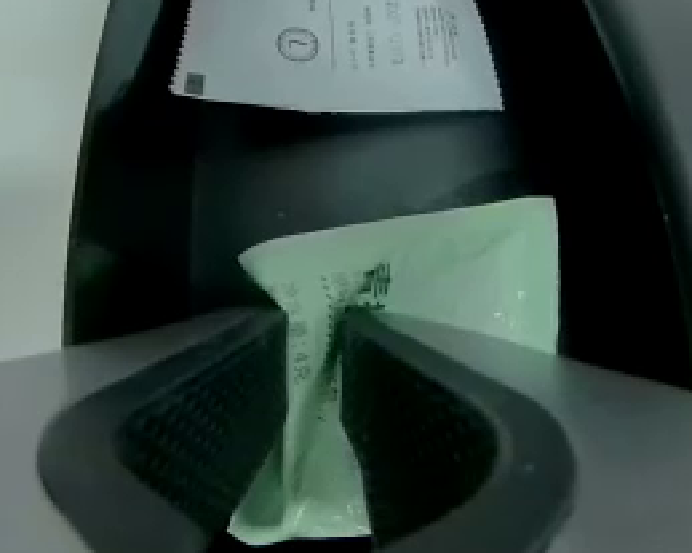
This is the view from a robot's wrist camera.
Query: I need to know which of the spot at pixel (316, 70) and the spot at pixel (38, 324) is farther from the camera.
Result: The spot at pixel (38, 324)
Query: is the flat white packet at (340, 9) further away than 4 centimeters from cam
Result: Yes
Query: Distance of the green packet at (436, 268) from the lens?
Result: 12.0 centimeters
